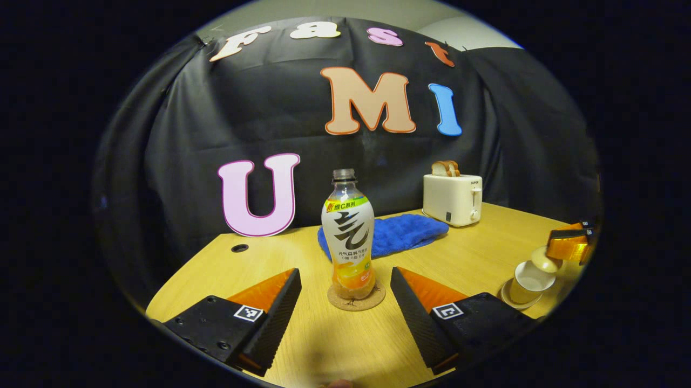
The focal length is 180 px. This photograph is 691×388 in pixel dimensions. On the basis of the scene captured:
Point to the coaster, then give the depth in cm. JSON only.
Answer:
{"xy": [354, 304], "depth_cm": 20.6}

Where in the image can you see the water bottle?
(348, 237)

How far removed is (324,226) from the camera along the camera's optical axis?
18.6cm

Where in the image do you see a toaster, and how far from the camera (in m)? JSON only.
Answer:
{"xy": [452, 199], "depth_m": 0.426}

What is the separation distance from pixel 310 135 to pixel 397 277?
504mm

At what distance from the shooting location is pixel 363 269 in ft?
0.65

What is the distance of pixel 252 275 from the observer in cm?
28.7

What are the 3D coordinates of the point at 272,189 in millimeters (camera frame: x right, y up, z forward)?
(-234, 30, 526)

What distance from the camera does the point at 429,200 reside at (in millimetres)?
551

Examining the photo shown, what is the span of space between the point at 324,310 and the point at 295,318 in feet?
0.15

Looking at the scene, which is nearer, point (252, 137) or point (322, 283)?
point (322, 283)

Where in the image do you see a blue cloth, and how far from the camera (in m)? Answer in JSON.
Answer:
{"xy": [402, 234], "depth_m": 0.398}

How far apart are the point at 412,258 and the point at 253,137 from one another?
58.6 cm

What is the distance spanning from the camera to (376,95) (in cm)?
49.9

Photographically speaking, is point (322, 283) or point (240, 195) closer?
point (322, 283)

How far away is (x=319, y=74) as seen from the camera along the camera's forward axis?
44.2 centimetres

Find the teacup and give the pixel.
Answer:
[530,281]

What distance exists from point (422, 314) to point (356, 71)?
2.333ft

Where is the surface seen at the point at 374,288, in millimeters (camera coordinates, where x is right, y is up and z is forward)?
(48, -163, 238)

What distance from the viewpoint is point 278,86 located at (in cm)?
43.1

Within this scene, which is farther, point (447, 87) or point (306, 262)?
point (447, 87)

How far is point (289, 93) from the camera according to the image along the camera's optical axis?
0.45 meters
